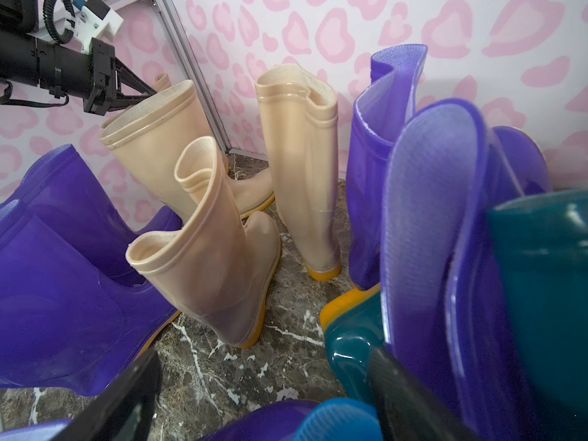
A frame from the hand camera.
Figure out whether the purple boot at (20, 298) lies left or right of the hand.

Left!

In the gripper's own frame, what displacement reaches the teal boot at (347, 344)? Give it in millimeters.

The fingertips will meet the teal boot at (347, 344) after a gripper-frame move of 97mm to the right, 159mm down and 135mm forward.

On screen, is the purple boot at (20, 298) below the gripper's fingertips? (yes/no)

No.

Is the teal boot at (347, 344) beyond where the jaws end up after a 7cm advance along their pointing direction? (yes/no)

yes

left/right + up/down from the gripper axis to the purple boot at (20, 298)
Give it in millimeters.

Move the gripper 267mm to the left and 102mm down.

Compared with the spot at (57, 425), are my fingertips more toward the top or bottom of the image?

The fingertips are closer to the top edge than the spot at (57, 425).

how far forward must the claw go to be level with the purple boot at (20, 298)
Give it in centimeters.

14.1cm ahead.

